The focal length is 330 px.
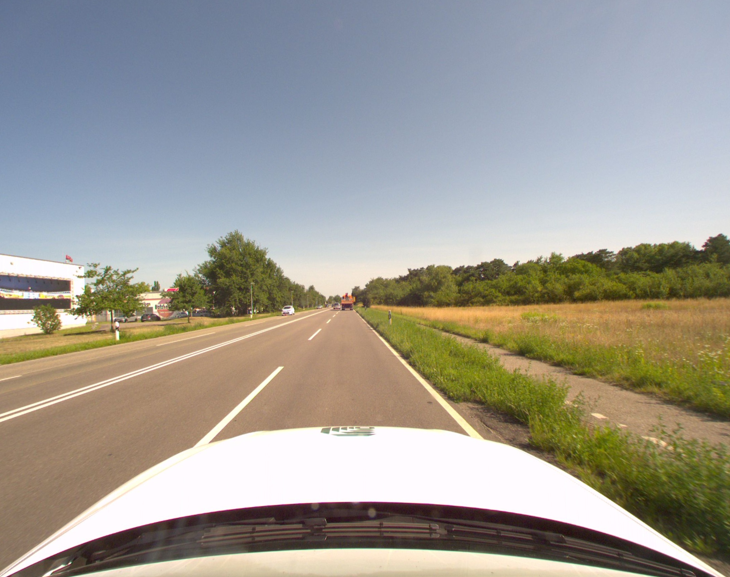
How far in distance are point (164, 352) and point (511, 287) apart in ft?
221

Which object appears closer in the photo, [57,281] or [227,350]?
[227,350]

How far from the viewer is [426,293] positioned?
3155 inches

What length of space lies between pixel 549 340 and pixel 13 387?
13.0 m

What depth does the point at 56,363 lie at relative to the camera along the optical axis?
31.8ft

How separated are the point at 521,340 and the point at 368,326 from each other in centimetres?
1274

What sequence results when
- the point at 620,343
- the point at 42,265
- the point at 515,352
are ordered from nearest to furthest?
the point at 620,343, the point at 515,352, the point at 42,265

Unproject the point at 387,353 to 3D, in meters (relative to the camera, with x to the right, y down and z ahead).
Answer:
(0.64, 1.96, 10.08)

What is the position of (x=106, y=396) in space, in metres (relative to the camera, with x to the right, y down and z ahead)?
(-4.44, 1.82, 5.28)

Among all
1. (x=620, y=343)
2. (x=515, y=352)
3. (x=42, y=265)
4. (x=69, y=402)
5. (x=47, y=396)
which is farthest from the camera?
(x=42, y=265)

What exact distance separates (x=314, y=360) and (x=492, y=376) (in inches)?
190

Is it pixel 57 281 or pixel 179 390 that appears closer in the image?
pixel 179 390

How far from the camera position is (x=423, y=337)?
36.1 ft

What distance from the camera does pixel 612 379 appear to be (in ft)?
21.5

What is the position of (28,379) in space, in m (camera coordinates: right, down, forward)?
(-7.79, 2.07, 7.02)

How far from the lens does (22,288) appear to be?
3587 centimetres

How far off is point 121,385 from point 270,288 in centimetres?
6993

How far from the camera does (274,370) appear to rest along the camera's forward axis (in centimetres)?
741

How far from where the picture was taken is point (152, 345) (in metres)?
13.8

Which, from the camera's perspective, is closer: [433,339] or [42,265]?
[433,339]

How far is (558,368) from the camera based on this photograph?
7957 mm

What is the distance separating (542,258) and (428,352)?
77.5m

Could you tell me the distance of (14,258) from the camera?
115 feet
